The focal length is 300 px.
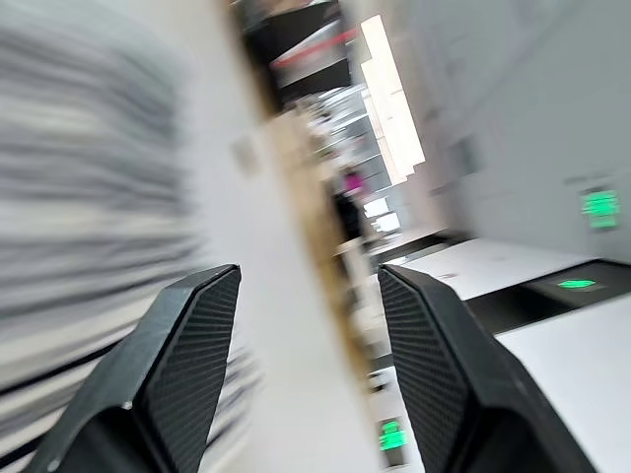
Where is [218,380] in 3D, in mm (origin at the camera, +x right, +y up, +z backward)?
(-27, -36, -86)

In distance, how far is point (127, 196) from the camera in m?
0.169

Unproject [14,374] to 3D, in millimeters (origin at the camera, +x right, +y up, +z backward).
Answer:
(-98, -39, -96)

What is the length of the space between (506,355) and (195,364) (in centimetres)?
6.6

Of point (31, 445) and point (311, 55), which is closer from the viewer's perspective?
point (31, 445)

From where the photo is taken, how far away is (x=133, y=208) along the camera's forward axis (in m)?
0.170

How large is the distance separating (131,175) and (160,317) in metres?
0.145

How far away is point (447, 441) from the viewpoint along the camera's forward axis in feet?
0.194

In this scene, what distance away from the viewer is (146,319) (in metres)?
0.066

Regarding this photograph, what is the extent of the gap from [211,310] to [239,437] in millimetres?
137

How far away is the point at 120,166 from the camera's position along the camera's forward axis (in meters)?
0.171

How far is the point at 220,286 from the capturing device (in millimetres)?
86

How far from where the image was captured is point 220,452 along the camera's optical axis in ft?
0.532

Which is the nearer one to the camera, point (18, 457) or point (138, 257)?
point (18, 457)

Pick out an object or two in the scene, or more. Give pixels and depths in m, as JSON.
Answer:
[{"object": "striped cloth", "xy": [68, 198], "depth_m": 0.135}]

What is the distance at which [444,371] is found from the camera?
0.196 feet

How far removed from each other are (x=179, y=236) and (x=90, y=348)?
0.303ft
